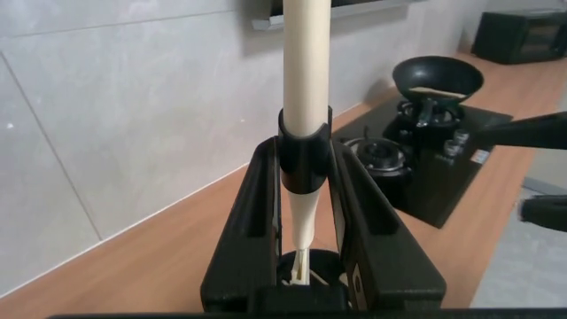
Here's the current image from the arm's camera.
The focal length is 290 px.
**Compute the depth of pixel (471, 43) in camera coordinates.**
151.3 cm.

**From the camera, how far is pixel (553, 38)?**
127.5 cm.

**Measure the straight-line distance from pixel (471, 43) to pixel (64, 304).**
192.4 cm.

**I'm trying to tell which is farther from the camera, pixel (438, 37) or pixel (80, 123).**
Pixel (438, 37).

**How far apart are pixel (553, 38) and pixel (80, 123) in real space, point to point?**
181.4 cm.

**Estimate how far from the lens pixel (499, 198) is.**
63.6 cm.

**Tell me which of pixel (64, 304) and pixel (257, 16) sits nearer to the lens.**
Pixel (64, 304).

